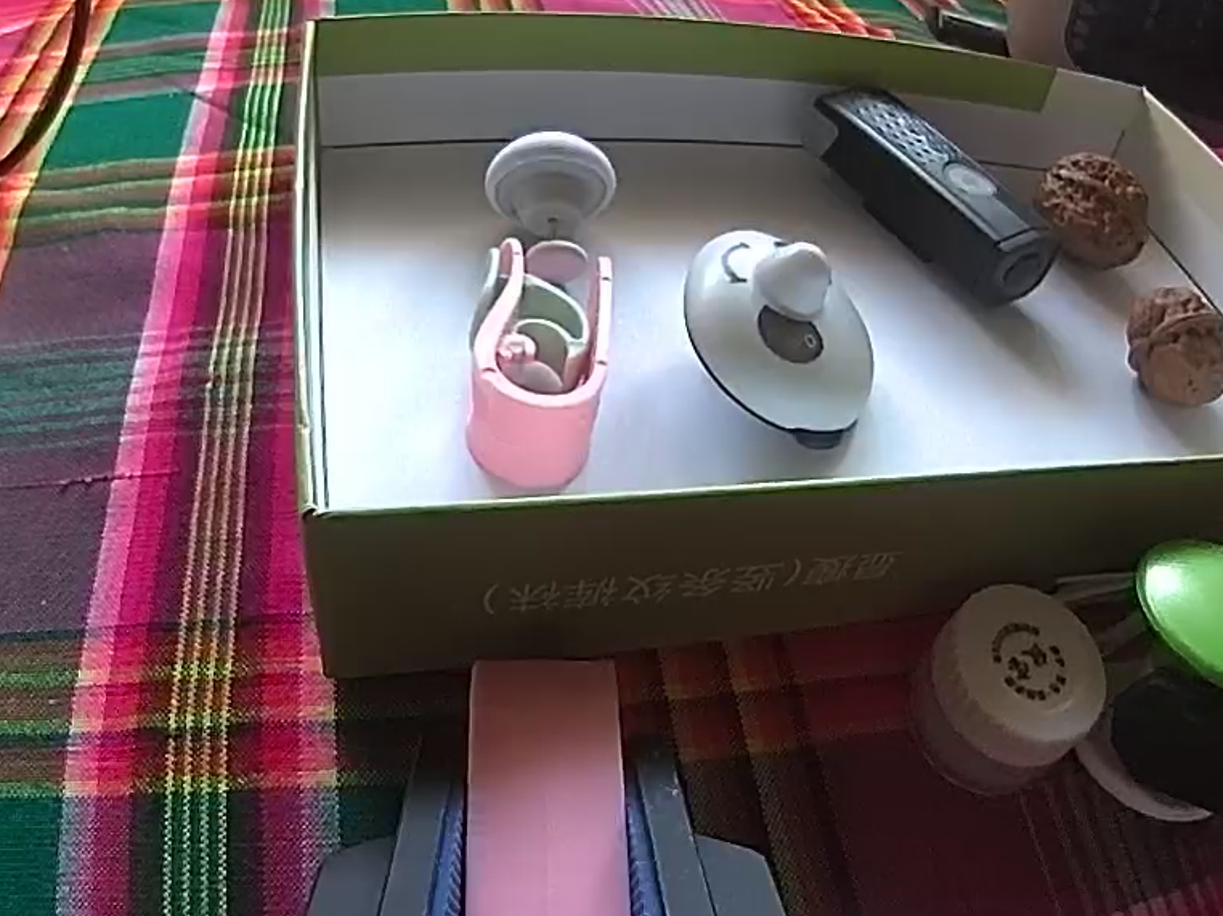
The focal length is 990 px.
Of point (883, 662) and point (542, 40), point (883, 662) is lower.
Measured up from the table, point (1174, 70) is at 3.3 cm.
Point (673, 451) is 0.0 cm above the table.
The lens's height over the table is 12.3 cm.
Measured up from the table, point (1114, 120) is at 2.6 cm.
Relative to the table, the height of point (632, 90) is 1.8 cm.
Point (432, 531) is 3.5 cm above the table.
